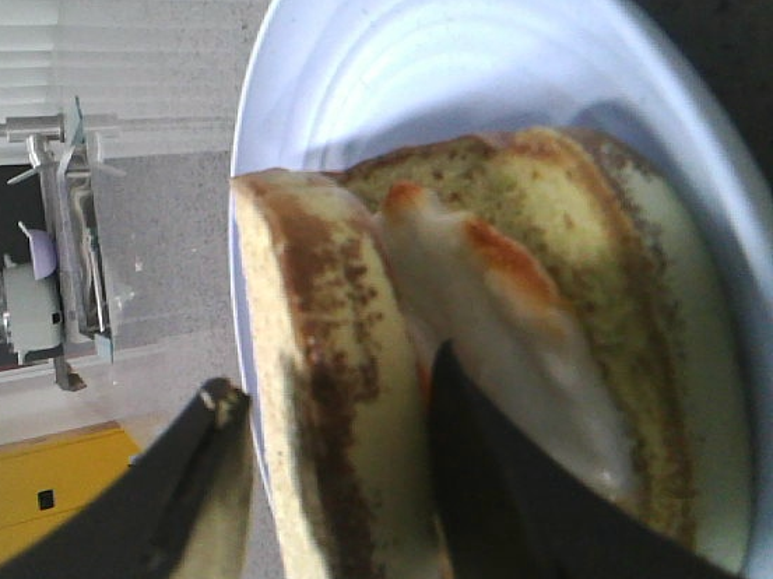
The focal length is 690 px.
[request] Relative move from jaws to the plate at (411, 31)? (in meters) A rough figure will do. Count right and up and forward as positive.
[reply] [0.02, 0.06, 0.09]
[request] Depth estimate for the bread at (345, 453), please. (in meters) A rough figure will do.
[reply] 0.10
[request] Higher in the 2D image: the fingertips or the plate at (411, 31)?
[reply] the plate at (411, 31)
